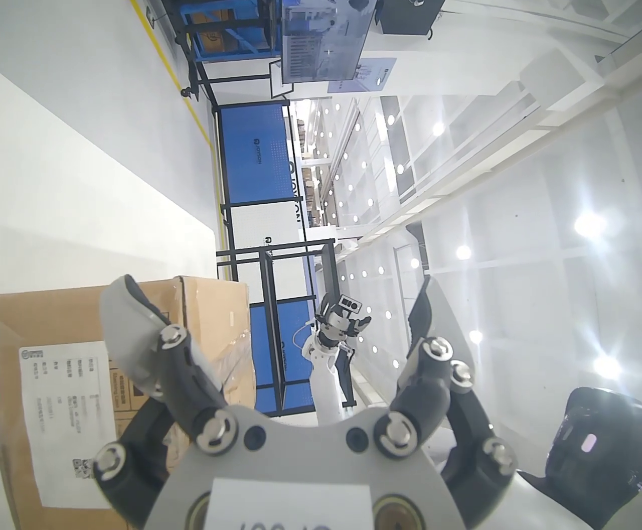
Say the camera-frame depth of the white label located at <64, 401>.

Around 16 cm.

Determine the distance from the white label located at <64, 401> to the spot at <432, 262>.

Around 627 cm.

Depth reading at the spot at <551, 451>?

Around 44 cm.

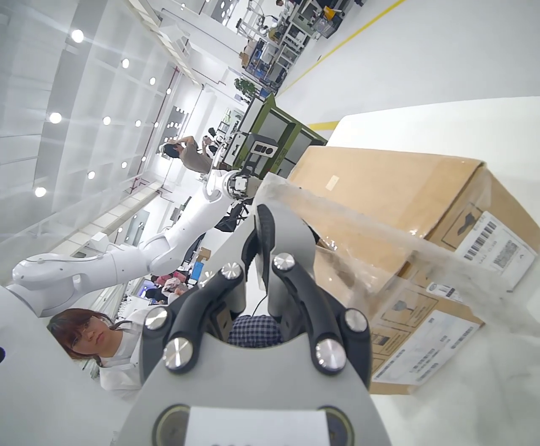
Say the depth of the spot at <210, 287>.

Around 8 cm.

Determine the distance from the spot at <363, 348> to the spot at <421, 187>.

Around 15 cm.

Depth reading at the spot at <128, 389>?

Around 79 cm.

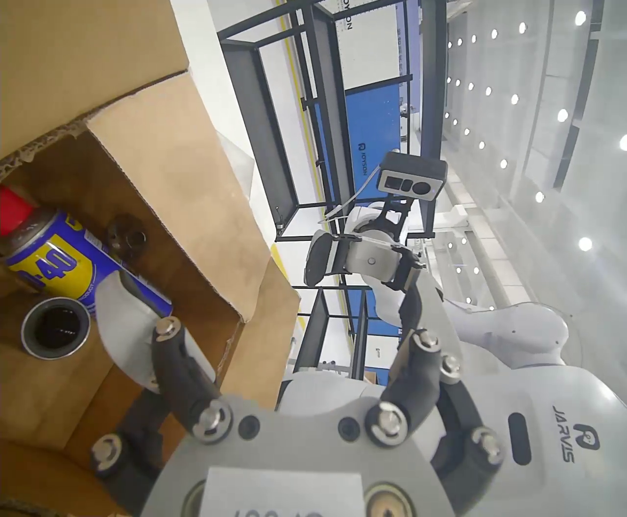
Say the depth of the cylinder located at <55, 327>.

Around 18 cm.

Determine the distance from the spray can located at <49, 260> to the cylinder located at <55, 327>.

Around 5 cm.

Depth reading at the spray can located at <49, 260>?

Around 18 cm.

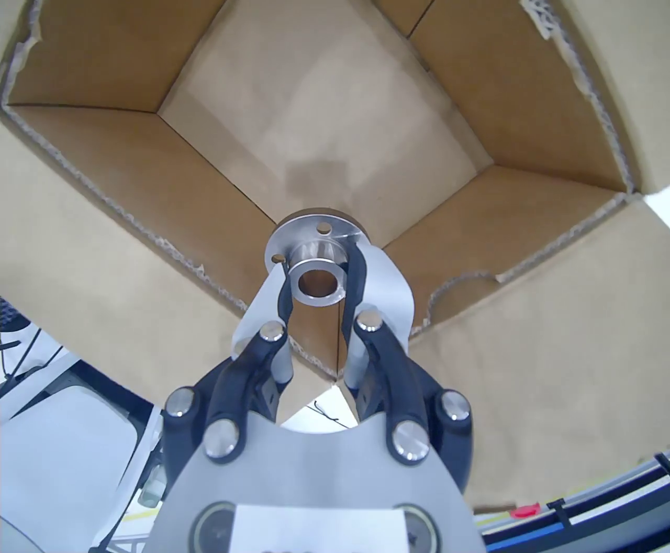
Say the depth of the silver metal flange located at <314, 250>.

Around 13 cm.

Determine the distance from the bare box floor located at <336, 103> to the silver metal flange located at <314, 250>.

Around 19 cm.

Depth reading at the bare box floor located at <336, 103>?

Around 24 cm.

